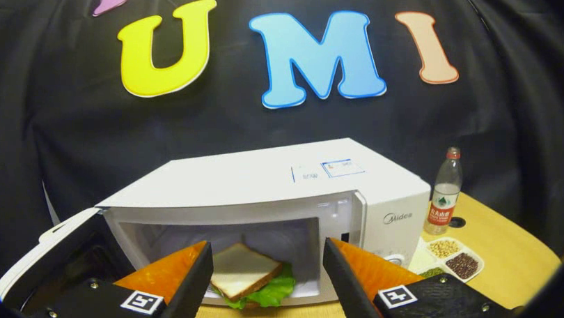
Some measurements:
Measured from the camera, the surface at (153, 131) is 52.7 cm away.
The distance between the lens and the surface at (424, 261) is 32.0 cm.
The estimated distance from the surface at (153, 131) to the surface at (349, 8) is 69.9 cm.
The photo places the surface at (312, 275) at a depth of 31.2 cm.
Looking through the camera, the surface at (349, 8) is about 49.8 cm away.
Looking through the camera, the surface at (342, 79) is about 53.8 cm away.
